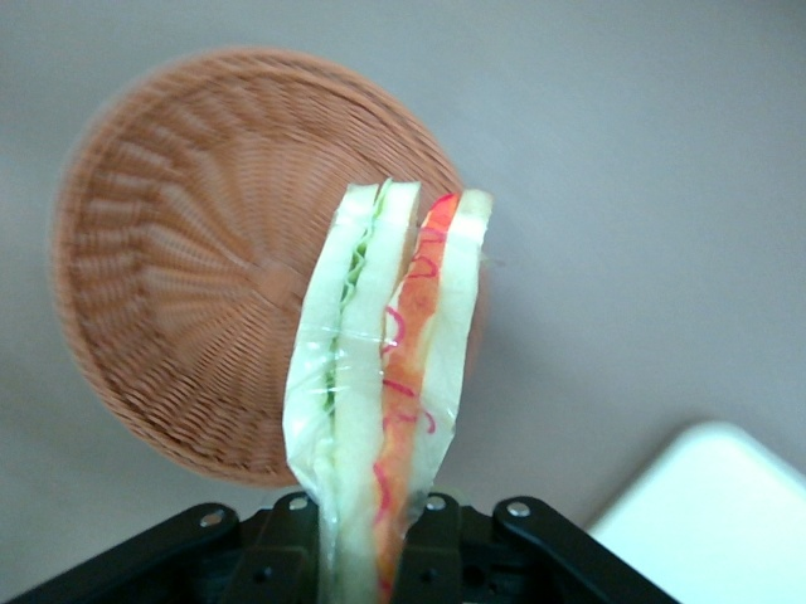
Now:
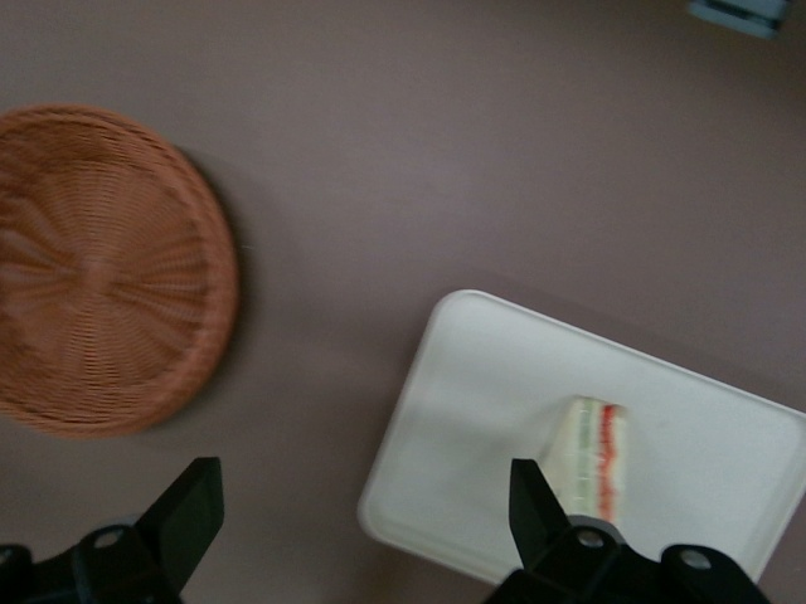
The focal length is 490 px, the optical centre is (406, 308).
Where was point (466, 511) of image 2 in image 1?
out of view
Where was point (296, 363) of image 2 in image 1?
[480, 444]
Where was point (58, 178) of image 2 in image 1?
[259, 141]
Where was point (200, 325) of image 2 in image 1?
hidden
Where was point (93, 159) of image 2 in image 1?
[315, 131]
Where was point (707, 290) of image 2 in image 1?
out of view
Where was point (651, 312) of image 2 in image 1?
out of view
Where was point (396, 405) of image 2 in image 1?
[579, 523]
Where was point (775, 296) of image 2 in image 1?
out of view
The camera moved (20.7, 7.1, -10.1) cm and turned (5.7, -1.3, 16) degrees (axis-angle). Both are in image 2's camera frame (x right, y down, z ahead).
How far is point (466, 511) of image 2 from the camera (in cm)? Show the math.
Match in image 1: out of view, so can't triangulate
Estimated depth ≈ 48.0 cm
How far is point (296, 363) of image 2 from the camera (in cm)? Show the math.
Match in image 1: (480, 444)
Lens distortion: small
With the camera's turn undone = (480, 444) rotated by (-5.7, 1.3, -16) degrees = (537, 470)
Disparity in x = 537 - 296 = 241 px
Pixels from centre = 537 - 406 = 131 px
Depth = (focal length × move right - pixels from centre × move ahead) / disparity = (490 × 20.7 - 131 × (-10.1)) / 241 = (10143 - (-1323.1)) / 241 = 11466.1 / 241 = 47.6 cm
